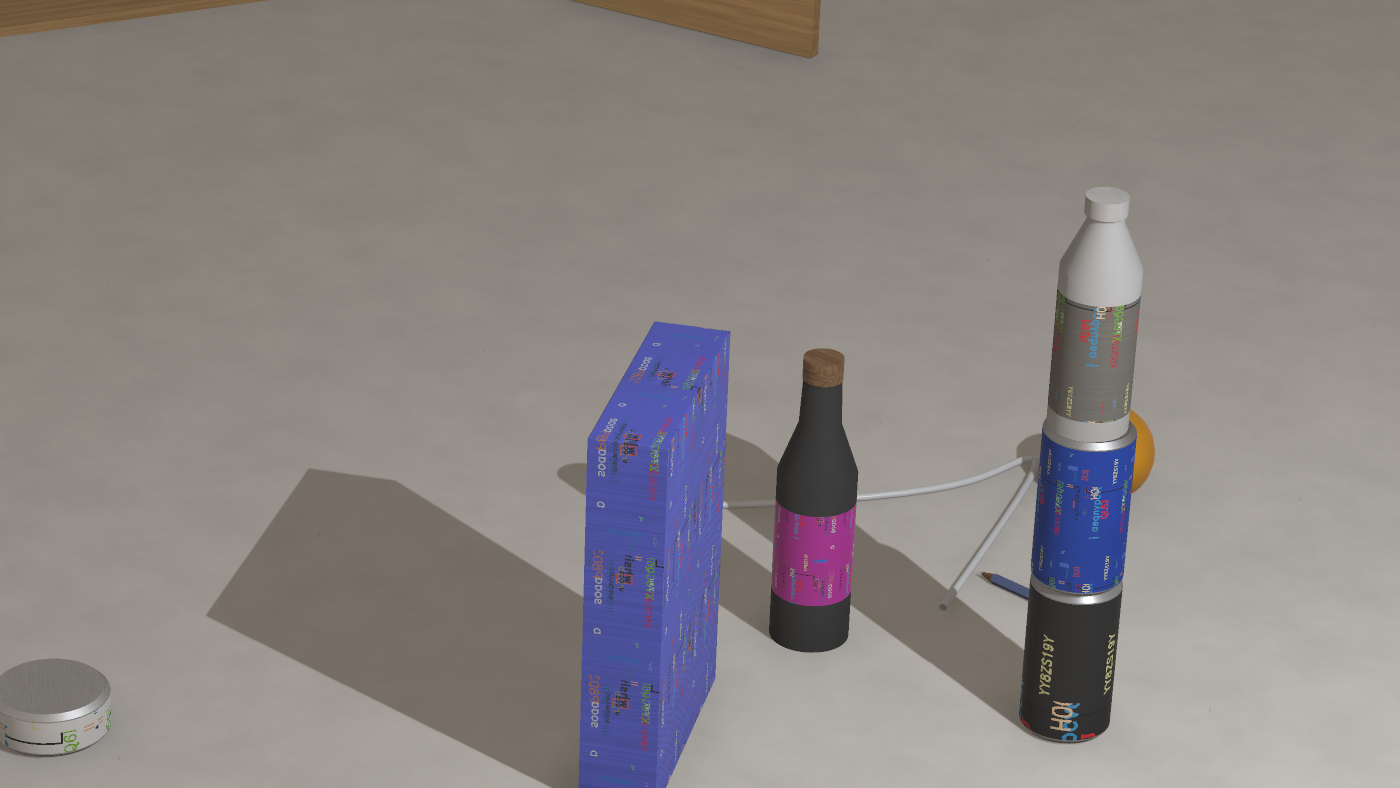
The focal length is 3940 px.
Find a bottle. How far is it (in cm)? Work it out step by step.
Position in the image: (815, 517)
Edges: (808, 652), (824, 348)
Size in pixels = √((824 - 808)² + (652 - 348)²) = 304 px
Physical size ≈ 23.8 cm
Distance = focal length × physical size / size in pixels = 3940 × 23.8 / 304 = 308.5 cm
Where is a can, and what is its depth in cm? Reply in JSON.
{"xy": [53, 707], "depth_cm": 276.8}
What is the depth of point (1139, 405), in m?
3.33
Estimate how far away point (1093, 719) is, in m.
2.83
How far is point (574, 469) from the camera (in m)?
3.19
